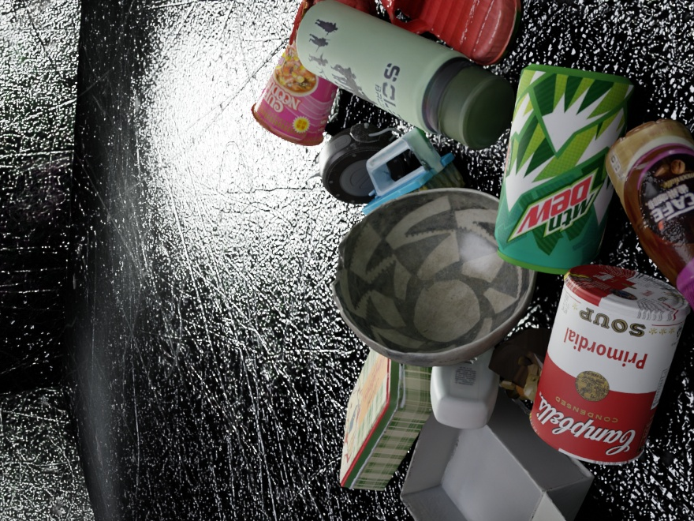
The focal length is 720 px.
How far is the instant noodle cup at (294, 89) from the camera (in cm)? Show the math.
Edges: (294, 46), (254, 117)
Physical span ≈ 10.0 cm
Span in pixels = √((294 - 254)² + (117 - 46)²) = 81 px
Depth = focal length × physical span / span in pixels = 720 × 10.0 / 81 = 88.9 cm
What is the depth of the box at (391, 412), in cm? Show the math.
Edges: (402, 363), (363, 489)
Physical span ≈ 13.7 cm
Span in pixels = √((402 - 363)² + (489 - 363)²) = 132 px
Depth = focal length × physical span / span in pixels = 720 × 13.7 / 132 = 74.7 cm
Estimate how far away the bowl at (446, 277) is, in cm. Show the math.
Edges: (334, 280), (535, 280)
Physical span ≈ 17.8 cm
Span in pixels = 535 - 334 = 201 px
Depth = focal length × physical span / span in pixels = 720 × 17.8 / 201 = 63.8 cm
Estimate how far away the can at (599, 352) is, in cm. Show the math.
Edges: (637, 271), (575, 458)
Physical span ≈ 14.0 cm
Span in pixels = √((637 - 575)² + (458 - 271)²) = 197 px
Depth = focal length × physical span / span in pixels = 720 × 14.0 / 197 = 51.2 cm
